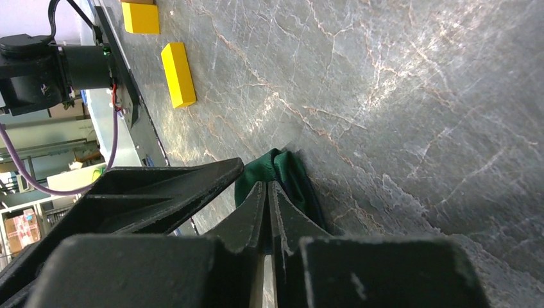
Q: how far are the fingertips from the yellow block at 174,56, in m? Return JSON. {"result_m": 0.146}
